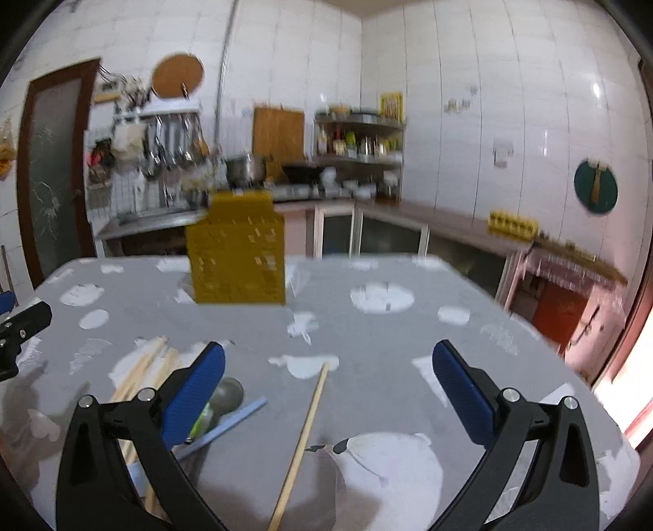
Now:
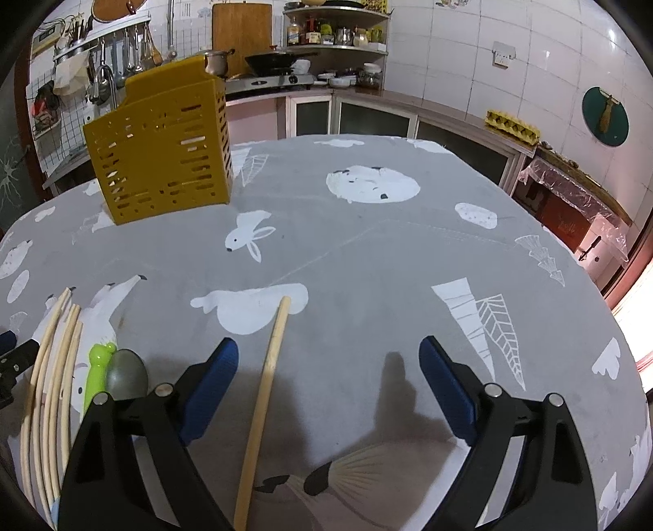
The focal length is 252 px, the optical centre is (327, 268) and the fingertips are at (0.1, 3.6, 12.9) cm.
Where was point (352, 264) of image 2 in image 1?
[365, 347]
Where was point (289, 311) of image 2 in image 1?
[328, 369]
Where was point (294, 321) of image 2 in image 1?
[330, 373]
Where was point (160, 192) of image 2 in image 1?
[238, 289]
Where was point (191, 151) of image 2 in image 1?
[264, 267]
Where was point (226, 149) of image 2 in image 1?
[284, 266]
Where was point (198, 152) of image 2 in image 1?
[268, 267]
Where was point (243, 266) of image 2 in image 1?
[299, 343]
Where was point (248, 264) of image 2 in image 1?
[302, 342]
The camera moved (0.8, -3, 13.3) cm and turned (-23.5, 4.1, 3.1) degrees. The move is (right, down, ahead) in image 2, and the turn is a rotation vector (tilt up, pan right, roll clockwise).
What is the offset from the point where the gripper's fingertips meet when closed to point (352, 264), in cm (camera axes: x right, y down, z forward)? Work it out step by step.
In image 1: (365, 347)
Lens distortion: too large to triangulate
Depth by eye ≈ 18.4 cm
Right of the camera = (x − centre x) × depth ÷ focal length = (352 − 327) × 18.4 ÷ 252 = 1.8 cm
Down from the camera = (y − centre y) × depth ÷ focal length = (264 − 268) × 18.4 ÷ 252 = -0.3 cm
Offset = (right, down, depth) − fingertips = (1.8, -0.3, 18.4) − (0.1, 3.6, 12.9) = (1.7, -3.9, 5.5) cm
Between the fingers? no
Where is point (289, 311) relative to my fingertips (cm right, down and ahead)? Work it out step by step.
In image 1: (328, 369)
Lens distortion: too large to triangulate
Depth by eye ≈ 15.3 cm
Right of the camera = (x − centre x) × depth ÷ focal length = (289 − 327) × 15.3 ÷ 252 = -2.3 cm
Down from the camera = (y − centre y) × depth ÷ focal length = (311 − 268) × 15.3 ÷ 252 = 2.6 cm
Offset = (right, down, depth) − fingertips = (-2.3, 2.6, 15.3) − (0.1, 3.6, 12.9) = (-2.4, -1.0, 2.4) cm
Between the fingers? no
